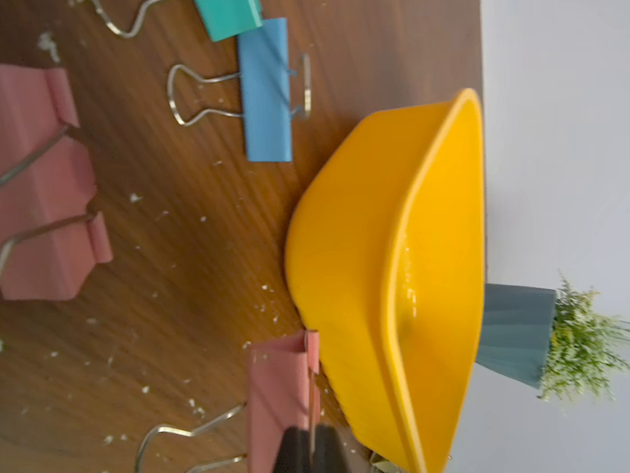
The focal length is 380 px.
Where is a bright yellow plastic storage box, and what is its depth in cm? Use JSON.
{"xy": [387, 241], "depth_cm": 14.9}
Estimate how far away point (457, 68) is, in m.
0.419
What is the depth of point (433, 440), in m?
0.307
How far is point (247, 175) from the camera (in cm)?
17.0
